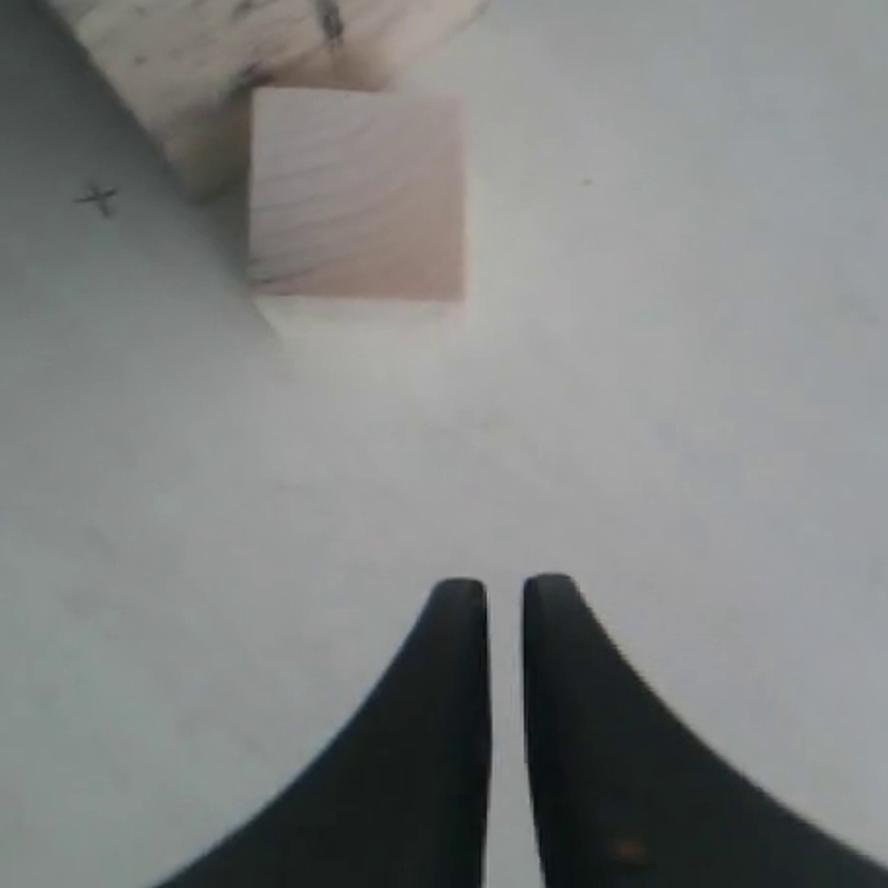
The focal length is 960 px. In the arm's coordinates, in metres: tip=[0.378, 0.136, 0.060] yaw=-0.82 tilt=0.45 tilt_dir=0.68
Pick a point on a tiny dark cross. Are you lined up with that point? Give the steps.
Tiny dark cross: pixel (100, 199)
Going straight down, the gripper lands at: (476, 577)
Offset right in the image ~ -0.081 m
Offset up in the image ~ 0.080 m
Image right, in the arm's axes = (cos(yaw), sin(yaw)) = (cos(-0.82), sin(-0.82)) = (0.682, -0.731)
Image up, in the arm's axes = (-sin(yaw), cos(yaw)) = (0.731, 0.682)
Move = offset right * image right + offset up * image up = -0.081 * (0.682, -0.731) + 0.080 * (0.731, 0.682) = (0.003, 0.114) m
New position = tip + move = (0.378, 0.136) + (0.003, 0.114) = (0.381, 0.250) m
Distance to move = sqrt(0.003**2 + 0.114**2) = 0.114 m
Lined up (within 0.02 m)? 0.114 >= 0.02, so no
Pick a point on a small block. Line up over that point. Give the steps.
Small block: pixel (359, 191)
Going straight down, the gripper lands at: (476, 577)
Offset right in the image ~ -0.023 m
Offset up in the image ~ 0.072 m
Image right, in the arm's axes = (cos(yaw), sin(yaw)) = (cos(-0.82), sin(-0.82)) = (0.682, -0.731)
Image up, in the arm's axes = (-sin(yaw), cos(yaw)) = (0.731, 0.682)
Move = offset right * image right + offset up * image up = -0.023 * (0.682, -0.731) + 0.072 * (0.731, 0.682) = (0.037, 0.066) m
New position = tip + move = (0.378, 0.136) + (0.037, 0.066) = (0.415, 0.202) m
Distance to move = sqrt(0.037**2 + 0.066**2) = 0.076 m
Lined up already (within 0.02 m)? 0.076 >= 0.02, so no
